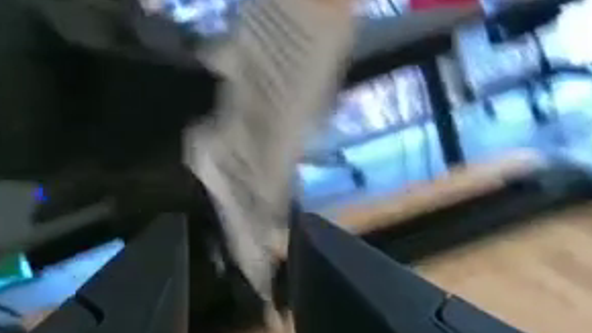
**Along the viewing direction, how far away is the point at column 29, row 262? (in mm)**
~830 mm

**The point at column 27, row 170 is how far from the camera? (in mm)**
~194 mm

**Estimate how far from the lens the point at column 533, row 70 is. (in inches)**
~147.1 in

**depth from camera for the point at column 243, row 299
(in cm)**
~60.8 cm

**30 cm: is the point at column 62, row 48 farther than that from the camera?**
no

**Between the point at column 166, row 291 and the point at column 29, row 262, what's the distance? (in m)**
~0.832 m

